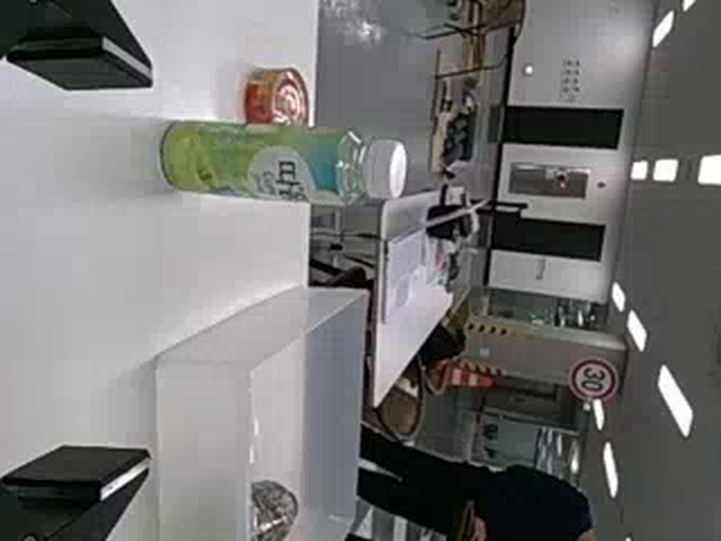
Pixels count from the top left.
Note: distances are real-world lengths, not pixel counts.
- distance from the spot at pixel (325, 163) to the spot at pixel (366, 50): 312 cm.
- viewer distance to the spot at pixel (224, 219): 46 cm.
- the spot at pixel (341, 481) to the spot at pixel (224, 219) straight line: 40 cm.
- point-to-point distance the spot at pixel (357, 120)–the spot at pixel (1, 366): 305 cm.
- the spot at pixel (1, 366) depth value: 28 cm.
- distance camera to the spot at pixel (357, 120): 316 cm.
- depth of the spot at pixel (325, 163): 32 cm.
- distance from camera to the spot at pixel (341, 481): 66 cm.
